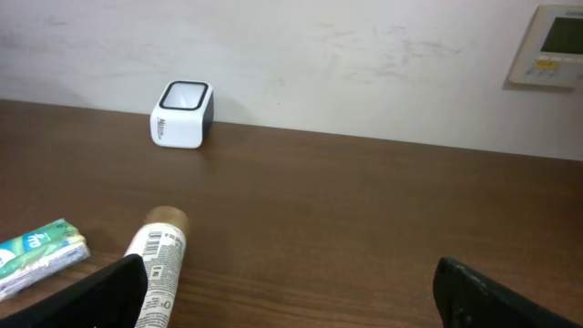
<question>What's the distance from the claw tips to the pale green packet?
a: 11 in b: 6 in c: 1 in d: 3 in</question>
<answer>a: 11 in</answer>
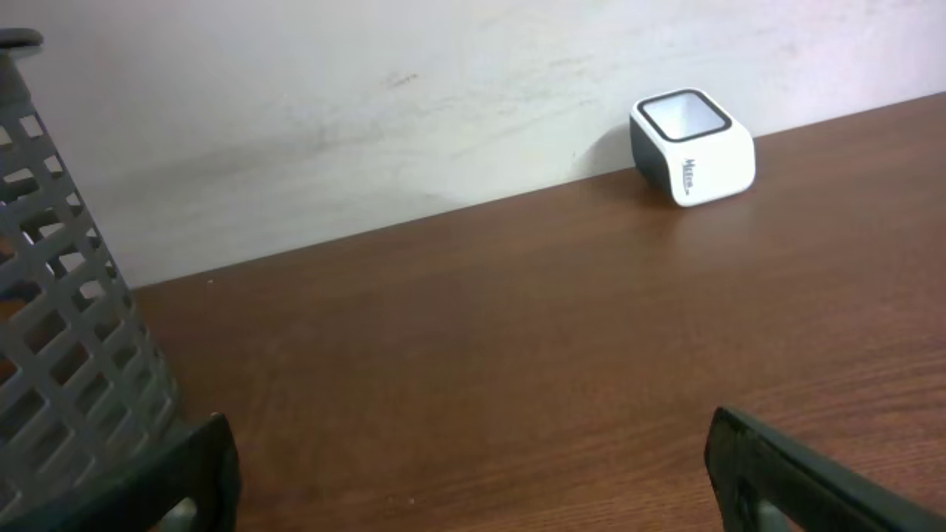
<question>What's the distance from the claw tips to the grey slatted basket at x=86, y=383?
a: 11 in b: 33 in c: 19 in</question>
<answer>a: 11 in</answer>
